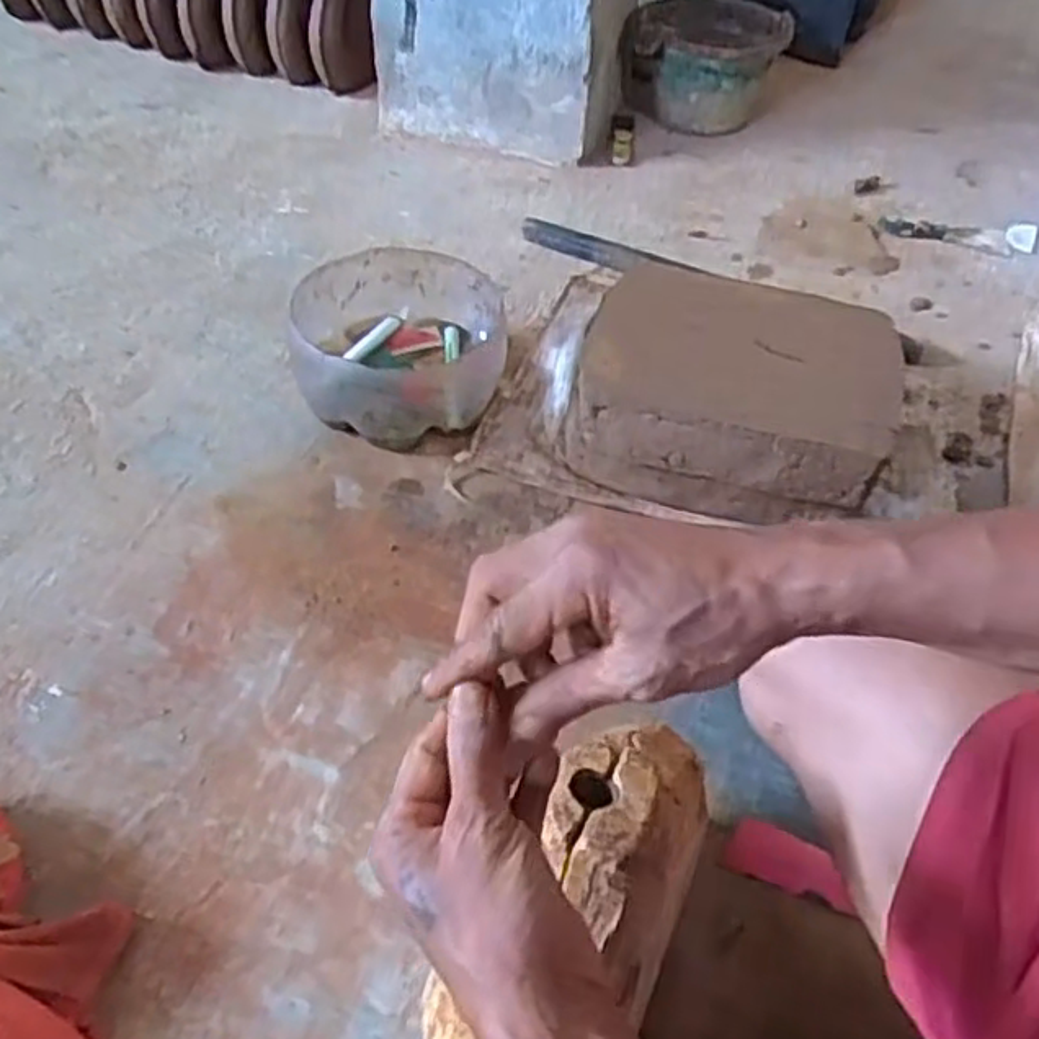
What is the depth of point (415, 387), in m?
1.035
